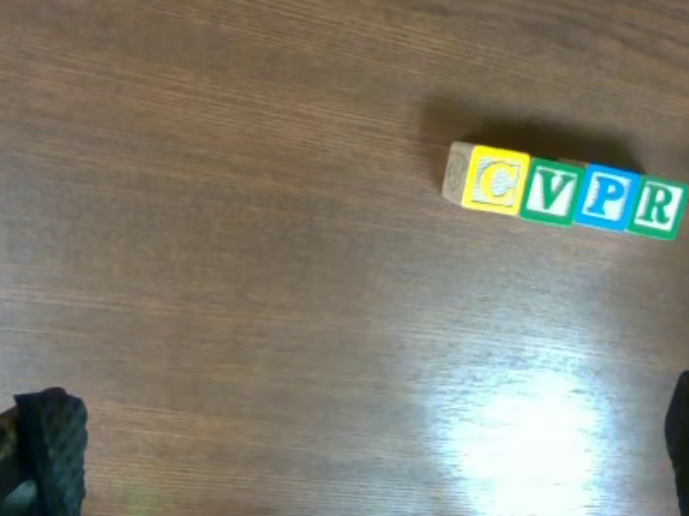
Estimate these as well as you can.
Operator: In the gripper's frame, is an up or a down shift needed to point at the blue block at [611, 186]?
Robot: down
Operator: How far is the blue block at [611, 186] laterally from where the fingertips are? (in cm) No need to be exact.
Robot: right: 13
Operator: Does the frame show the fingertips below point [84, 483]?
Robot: no
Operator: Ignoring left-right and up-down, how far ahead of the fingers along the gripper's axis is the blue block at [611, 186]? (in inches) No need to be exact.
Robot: 7
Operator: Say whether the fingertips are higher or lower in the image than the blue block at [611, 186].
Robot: lower
